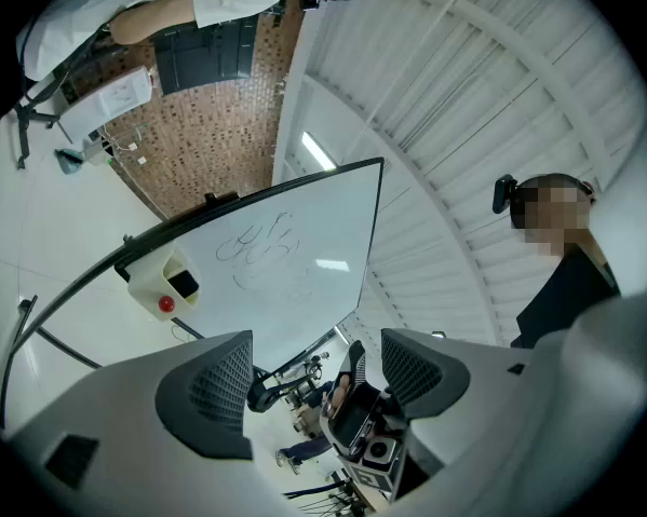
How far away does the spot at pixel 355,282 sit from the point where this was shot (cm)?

105 cm

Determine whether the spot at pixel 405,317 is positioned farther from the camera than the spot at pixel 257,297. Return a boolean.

True

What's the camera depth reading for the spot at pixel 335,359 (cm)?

511 cm

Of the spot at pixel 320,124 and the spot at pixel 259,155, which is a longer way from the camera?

The spot at pixel 259,155

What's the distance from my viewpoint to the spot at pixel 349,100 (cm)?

145 cm

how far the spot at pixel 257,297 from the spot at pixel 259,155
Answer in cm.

300 cm

